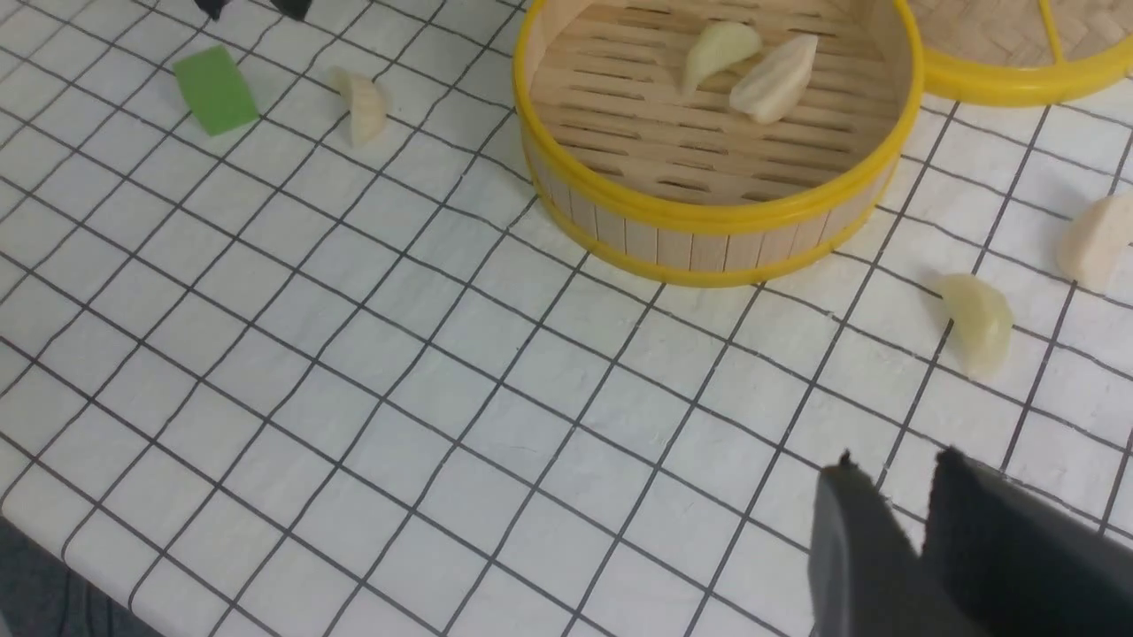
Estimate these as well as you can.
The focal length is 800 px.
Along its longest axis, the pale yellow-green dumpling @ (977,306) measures 52 millimetres.
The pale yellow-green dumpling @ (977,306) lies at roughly 412 millimetres from the camera.
